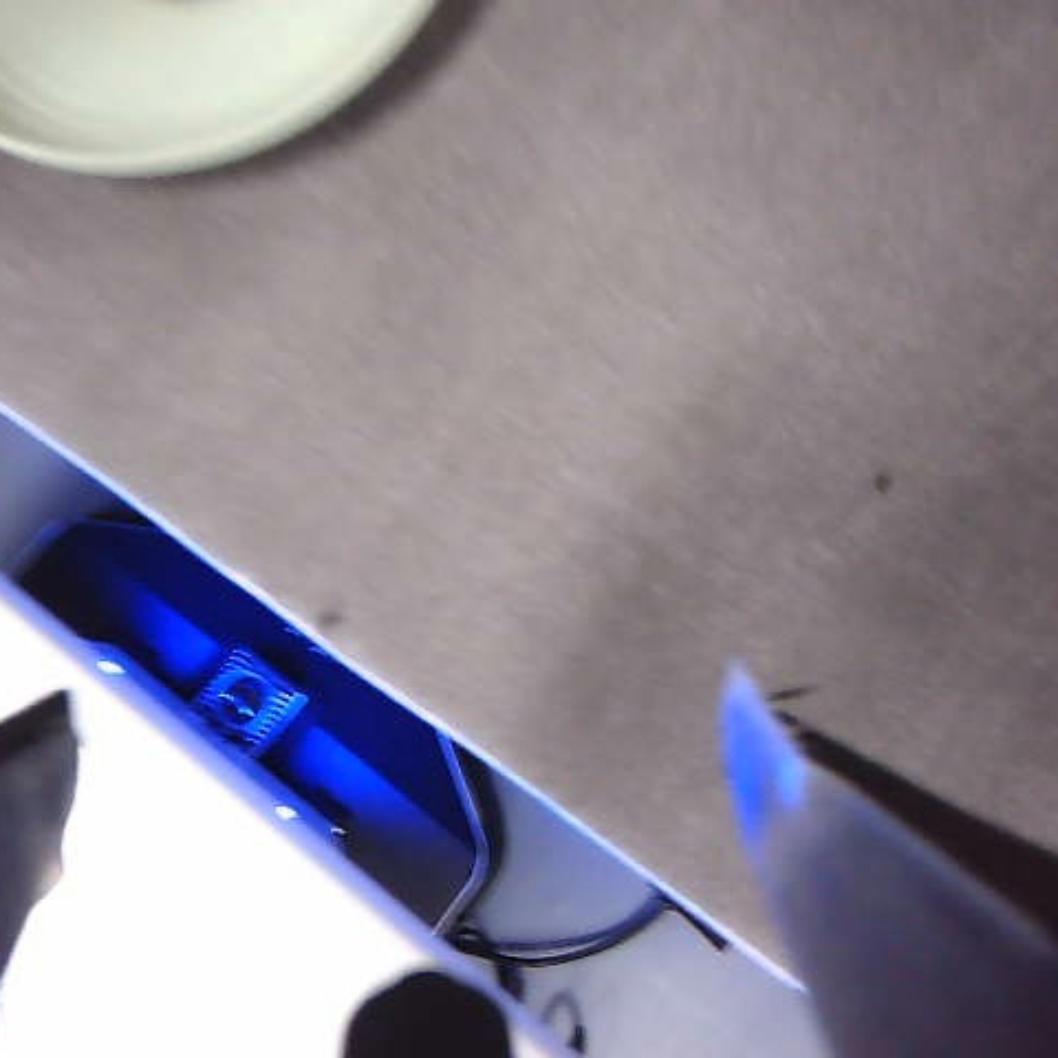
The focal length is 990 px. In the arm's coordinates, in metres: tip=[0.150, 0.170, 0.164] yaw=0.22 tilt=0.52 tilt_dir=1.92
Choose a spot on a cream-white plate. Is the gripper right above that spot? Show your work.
Cream-white plate: at (89, 87)
Going straight down, the gripper lands at: (445, 694)
Offset right in the image ≈ -0.114 m
Offset up in the image ≈ 0.186 m
Image right, in the arm's axes = (cos(yaw), sin(yaw)) = (cos(0.22), sin(0.22)) = (0.976, 0.218)
Image up, in the arm's axes = (-sin(yaw), cos(yaw)) = (-0.218, 0.976)
Move = offset right · image right + offset up · image up = -0.114 · (0.976, 0.218) + 0.186 · (-0.218, 0.976) = (-0.152, 0.157) m
New position = tip + move = (0.150, 0.170) + (-0.152, 0.157) = (-0.002, 0.327) m
Distance to move = √((-0.152)² + 0.157²) = 0.219 m
Lined up (within 0.02 m)? 0.219 ≥ 0.02, so no
